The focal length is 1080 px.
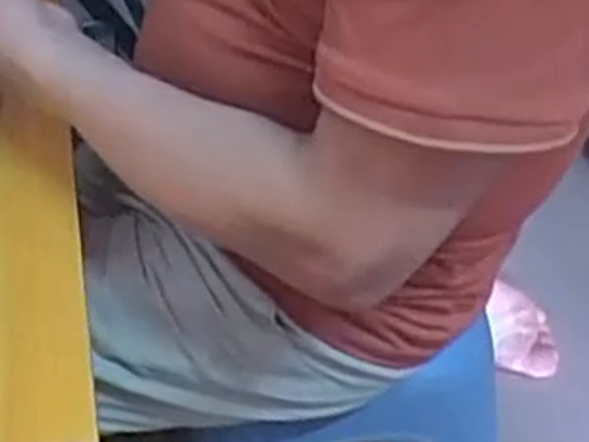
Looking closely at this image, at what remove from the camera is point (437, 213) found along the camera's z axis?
1.788 ft

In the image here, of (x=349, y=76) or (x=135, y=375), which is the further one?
(x=135, y=375)

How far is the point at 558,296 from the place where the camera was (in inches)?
52.96

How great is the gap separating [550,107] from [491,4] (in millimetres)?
56

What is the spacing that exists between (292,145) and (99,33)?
0.896 m

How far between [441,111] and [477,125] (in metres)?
0.018

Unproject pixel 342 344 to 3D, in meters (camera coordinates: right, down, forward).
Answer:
(0.033, 0.084, 0.740)

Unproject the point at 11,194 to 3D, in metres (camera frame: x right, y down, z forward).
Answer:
(-0.190, -0.018, 0.713)

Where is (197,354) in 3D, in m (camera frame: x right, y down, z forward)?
(-0.065, 0.090, 0.722)

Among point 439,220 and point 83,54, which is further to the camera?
point 83,54

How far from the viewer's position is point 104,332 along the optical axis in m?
0.715

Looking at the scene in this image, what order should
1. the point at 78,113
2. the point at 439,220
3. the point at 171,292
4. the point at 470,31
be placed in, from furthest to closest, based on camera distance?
1. the point at 171,292
2. the point at 78,113
3. the point at 439,220
4. the point at 470,31

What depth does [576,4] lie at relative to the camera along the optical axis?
49.1cm

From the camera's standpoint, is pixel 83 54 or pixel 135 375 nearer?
pixel 83 54

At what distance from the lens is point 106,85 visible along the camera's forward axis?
62.7cm

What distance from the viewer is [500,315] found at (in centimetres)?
122.1

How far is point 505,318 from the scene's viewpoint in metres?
1.222

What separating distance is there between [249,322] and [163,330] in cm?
5.8

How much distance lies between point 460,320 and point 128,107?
0.290 metres

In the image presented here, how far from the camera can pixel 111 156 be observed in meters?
0.618

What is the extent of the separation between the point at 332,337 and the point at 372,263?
0.176 meters

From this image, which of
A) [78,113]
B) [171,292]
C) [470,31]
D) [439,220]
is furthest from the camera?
[171,292]

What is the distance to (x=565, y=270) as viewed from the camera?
4.419ft
